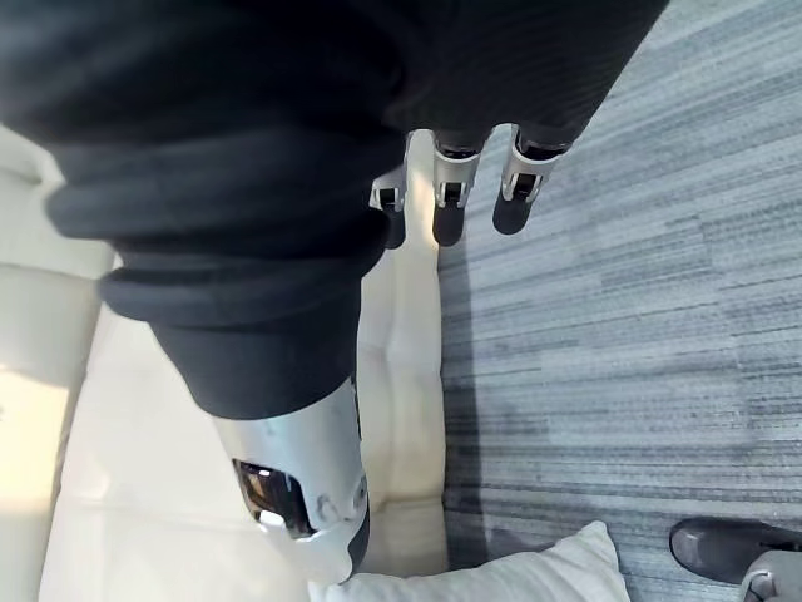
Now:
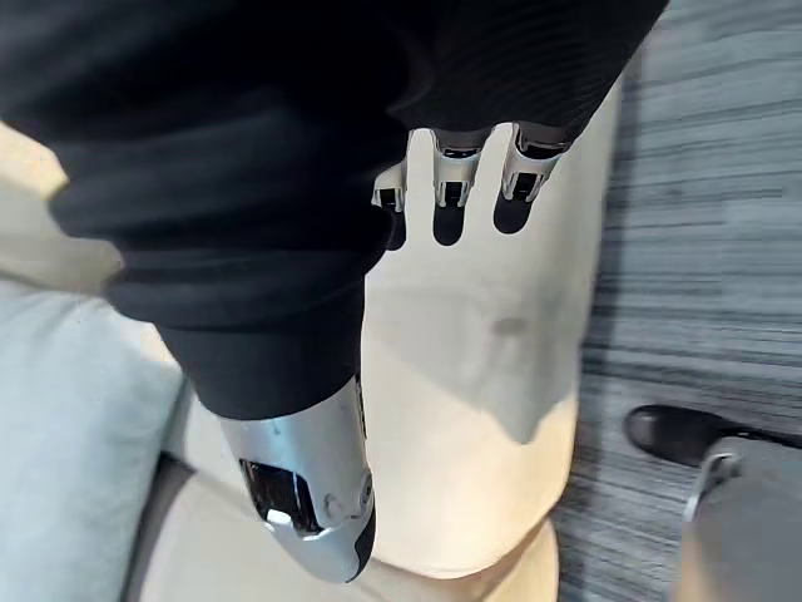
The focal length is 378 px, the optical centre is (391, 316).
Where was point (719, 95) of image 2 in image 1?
[493, 271]
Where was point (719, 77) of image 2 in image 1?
[491, 256]
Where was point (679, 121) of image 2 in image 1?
[470, 293]
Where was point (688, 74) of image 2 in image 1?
[471, 256]
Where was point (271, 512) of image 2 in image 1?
on the gripper
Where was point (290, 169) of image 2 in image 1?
on the gripper
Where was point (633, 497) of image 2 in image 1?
out of view
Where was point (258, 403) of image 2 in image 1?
on the gripper
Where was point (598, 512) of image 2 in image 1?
out of view
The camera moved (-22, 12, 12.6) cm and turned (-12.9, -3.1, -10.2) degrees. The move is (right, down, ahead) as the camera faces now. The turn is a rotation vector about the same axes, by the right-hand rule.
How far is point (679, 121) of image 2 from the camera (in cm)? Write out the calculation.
Match in image 1: (470, 293)
Lens distortion: small
Without the rotation = (470, 293) rotated by (12.9, 3.1, 10.2) degrees = (506, 222)
Disparity in x = 506 - 679 = -173 px
Pixels from centre = 506 - 391 = 115 px
Depth = (focal length · move right - pixels from centre · move ahead) / disparity = (378 · (-22) - 115 · 12.6) / (-173) = (-8316 - 1449) / (-173) = -9765 / (-173) = 56.4 cm
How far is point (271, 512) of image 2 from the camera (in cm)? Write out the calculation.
Match in image 1: it moves with the camera, so can't triangulate
Estimated depth ≈ 7.0 cm
